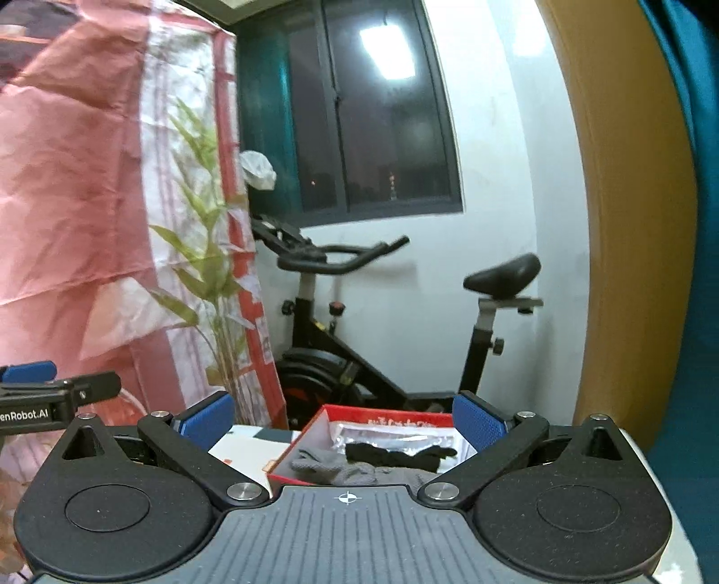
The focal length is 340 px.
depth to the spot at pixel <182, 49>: 23.7 inches.
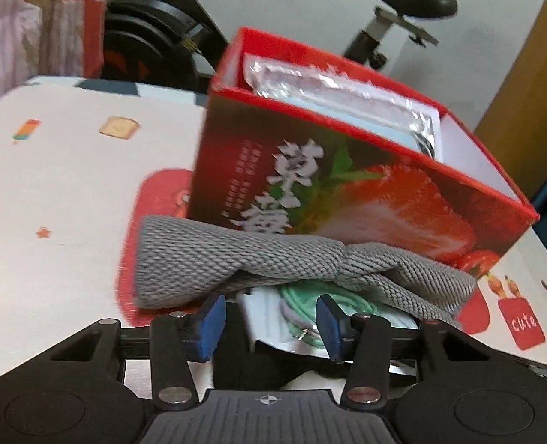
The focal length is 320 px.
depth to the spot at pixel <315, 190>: 8.2 inches.
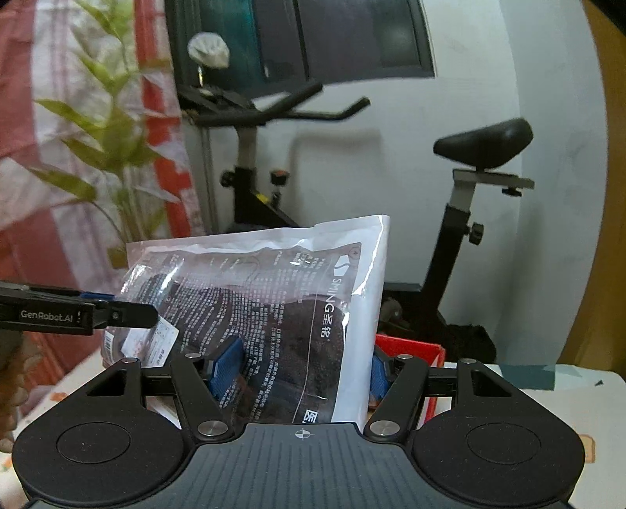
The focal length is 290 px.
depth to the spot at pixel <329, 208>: 40.9 inches.
